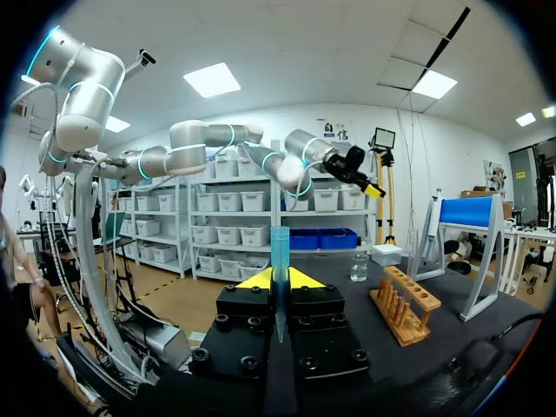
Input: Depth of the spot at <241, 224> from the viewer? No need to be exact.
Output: 2.6 m.
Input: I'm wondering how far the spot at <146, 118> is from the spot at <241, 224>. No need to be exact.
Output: 2.7 m.
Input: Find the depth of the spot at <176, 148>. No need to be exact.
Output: 0.5 m.
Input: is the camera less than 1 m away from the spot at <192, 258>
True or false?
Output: False.
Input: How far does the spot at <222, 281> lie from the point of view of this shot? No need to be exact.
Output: 2.2 m.
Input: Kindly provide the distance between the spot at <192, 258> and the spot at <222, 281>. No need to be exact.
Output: 0.5 m.
